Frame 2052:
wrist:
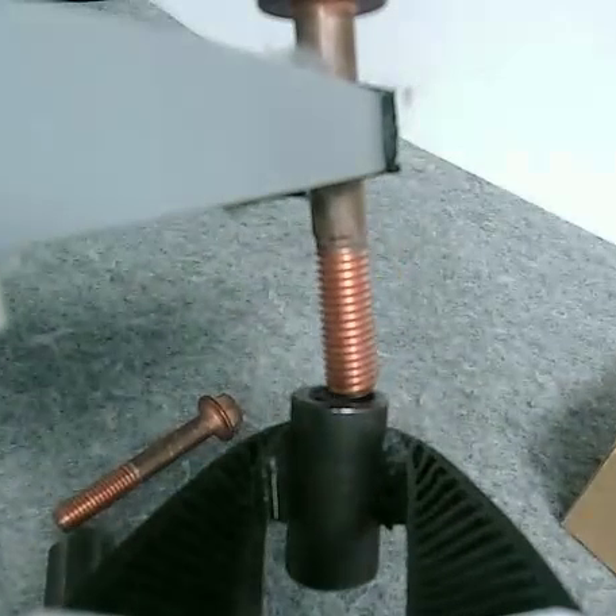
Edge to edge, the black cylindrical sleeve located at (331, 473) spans 17 millimeters.
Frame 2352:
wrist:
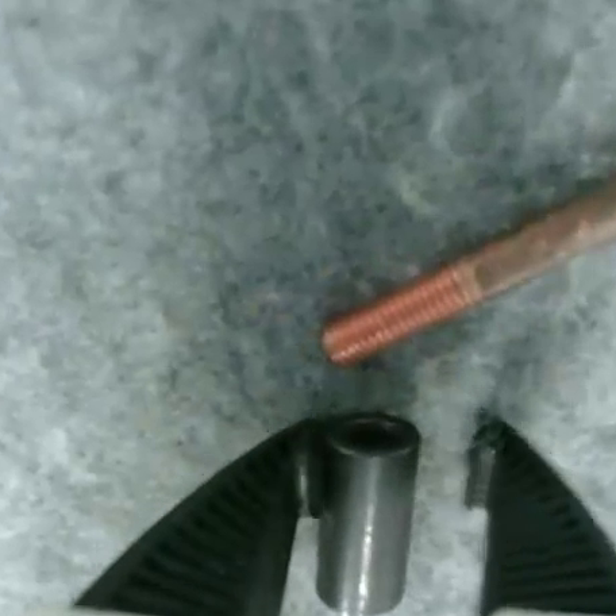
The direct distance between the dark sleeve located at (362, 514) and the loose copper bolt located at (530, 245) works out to 54 millimeters.
